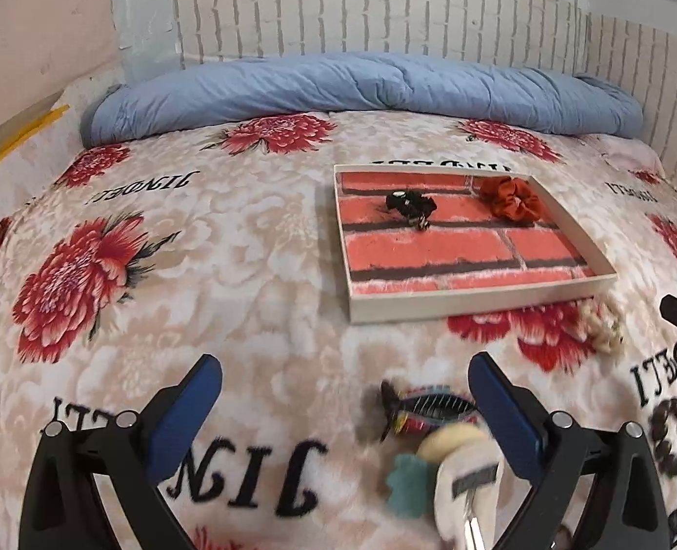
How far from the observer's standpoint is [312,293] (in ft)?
0.89

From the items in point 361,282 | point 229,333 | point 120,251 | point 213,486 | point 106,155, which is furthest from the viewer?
point 106,155

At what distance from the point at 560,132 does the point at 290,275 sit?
3.246 ft

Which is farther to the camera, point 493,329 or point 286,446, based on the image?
point 493,329

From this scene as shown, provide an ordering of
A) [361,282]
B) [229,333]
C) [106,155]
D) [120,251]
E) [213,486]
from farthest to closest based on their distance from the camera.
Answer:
[106,155] → [120,251] → [361,282] → [229,333] → [213,486]

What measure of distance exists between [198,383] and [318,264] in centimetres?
21.3

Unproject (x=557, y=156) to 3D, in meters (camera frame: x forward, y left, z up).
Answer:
(0.569, -0.553, 0.300)

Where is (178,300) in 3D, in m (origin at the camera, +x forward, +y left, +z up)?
(0.269, 0.158, -0.026)

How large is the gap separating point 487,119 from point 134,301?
91.2cm

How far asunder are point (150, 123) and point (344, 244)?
769 mm

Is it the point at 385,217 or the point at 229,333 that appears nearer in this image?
the point at 229,333

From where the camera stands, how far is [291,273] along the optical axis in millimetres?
291

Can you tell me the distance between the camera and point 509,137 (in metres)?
0.62

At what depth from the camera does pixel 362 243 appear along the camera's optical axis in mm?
323

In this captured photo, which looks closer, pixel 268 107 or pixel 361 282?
pixel 361 282

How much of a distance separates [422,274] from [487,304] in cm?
7.3

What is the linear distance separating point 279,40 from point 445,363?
119.0 centimetres

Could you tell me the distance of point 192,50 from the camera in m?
0.84

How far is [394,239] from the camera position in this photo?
1.073ft

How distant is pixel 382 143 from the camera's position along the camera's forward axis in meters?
0.54

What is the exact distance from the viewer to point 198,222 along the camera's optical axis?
1.192 ft

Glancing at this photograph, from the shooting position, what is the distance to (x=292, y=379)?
21.6 centimetres

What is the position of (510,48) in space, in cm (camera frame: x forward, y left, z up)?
(85.5, -73.3, 97.1)
